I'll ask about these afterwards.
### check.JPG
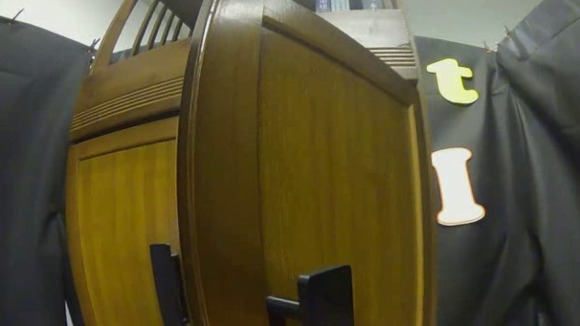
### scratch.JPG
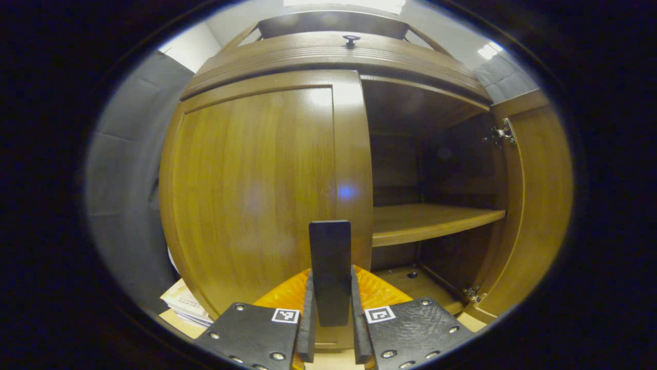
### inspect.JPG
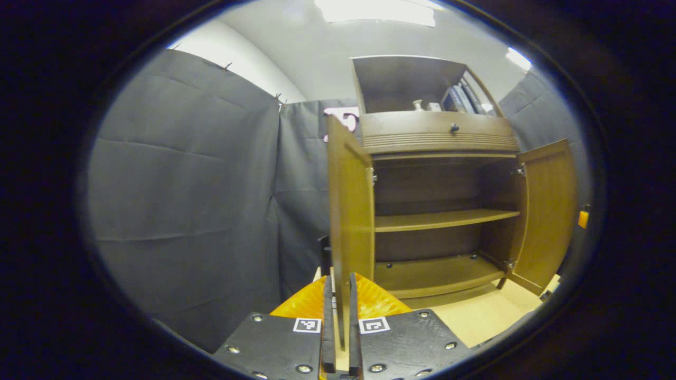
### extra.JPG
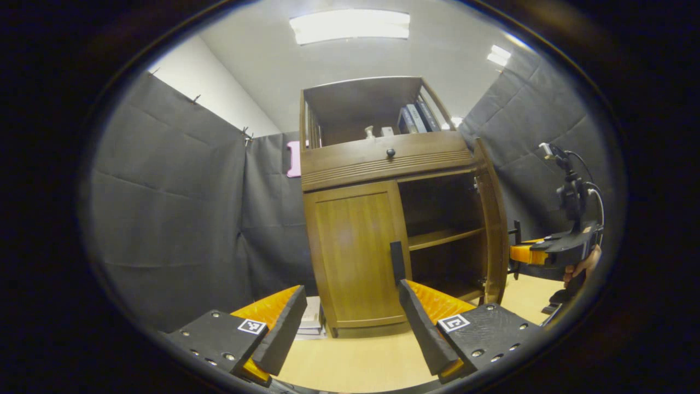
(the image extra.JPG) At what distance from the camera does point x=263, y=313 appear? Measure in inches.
3.0
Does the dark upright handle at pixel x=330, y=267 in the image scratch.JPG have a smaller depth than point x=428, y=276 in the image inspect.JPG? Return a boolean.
True
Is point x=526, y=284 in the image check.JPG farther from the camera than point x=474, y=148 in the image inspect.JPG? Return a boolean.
True
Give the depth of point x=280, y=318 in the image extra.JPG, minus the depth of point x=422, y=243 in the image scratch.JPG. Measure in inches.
-14.8
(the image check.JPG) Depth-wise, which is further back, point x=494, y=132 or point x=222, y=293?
point x=494, y=132
